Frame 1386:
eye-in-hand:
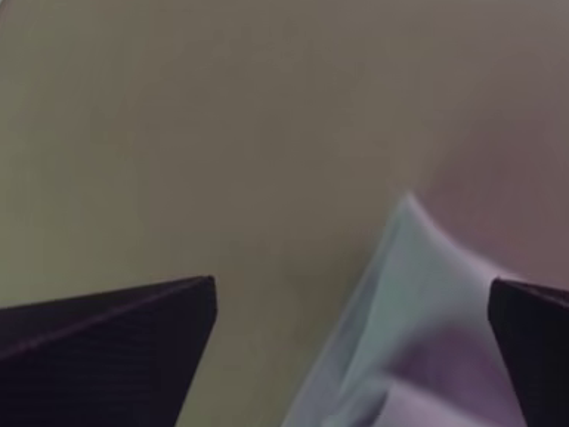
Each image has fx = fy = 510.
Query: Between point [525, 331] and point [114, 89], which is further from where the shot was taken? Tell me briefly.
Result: Comparing point [114, 89] with point [525, 331], the object at greater depth is point [114, 89].
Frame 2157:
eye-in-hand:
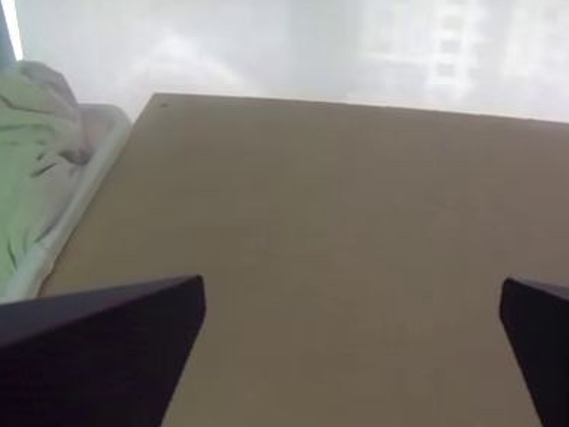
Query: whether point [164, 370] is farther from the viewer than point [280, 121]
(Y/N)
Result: N
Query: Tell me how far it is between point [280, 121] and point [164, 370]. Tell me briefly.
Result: Point [280, 121] and point [164, 370] sit about 47.9 centimeters from each other.
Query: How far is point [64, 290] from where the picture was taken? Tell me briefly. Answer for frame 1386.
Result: Point [64, 290] is at a depth of 19.1 centimeters.
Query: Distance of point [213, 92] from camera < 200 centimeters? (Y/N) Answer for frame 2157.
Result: Y
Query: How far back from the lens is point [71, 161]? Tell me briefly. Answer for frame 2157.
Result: Point [71, 161] is at a depth of 48.4 centimeters.
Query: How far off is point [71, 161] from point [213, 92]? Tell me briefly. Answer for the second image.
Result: The distance of point [213, 92] from point [71, 161] is about 40.1 centimeters.
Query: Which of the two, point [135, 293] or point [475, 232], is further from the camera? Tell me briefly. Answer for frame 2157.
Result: Out of point [135, 293] and point [475, 232], the one further from the camera is point [475, 232].
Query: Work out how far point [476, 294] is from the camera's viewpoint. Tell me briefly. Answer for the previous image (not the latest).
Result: Point [476, 294] sits 17.3 centimeters from the camera.
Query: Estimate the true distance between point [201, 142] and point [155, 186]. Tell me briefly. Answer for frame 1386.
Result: In the real scene, point [201, 142] and point [155, 186] are separated by 2.5 centimeters, point to point.
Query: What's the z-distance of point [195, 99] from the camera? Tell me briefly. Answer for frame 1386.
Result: The distance between the lens and point [195, 99] is 19.3 centimeters.
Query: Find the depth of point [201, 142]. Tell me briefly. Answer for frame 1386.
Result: In camera coordinates, point [201, 142] has a depth of 19.2 centimeters.
